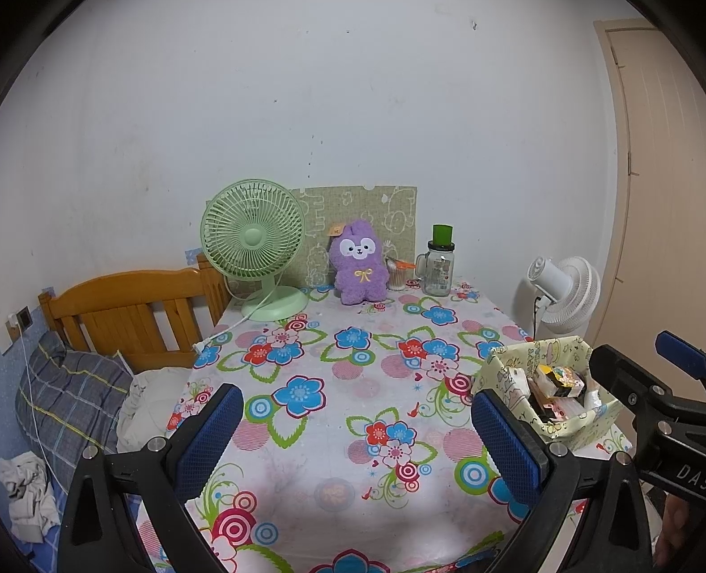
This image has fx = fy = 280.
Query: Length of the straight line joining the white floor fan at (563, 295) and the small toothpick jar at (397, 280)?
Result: Somewhere around 58.8 cm.
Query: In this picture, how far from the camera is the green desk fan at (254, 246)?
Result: About 51.3 cm.
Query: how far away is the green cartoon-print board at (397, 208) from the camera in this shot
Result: The green cartoon-print board at (397, 208) sits about 76.4 cm away.
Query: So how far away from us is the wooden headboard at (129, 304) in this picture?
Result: Looks like 68.4 cm.
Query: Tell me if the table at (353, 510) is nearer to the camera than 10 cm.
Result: No.
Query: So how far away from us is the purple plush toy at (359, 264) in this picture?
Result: Roughly 68.1 cm from the viewpoint.
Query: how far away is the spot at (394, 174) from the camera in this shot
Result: The depth is 72.3 cm.
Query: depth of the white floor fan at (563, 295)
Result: Its depth is about 73.3 cm.
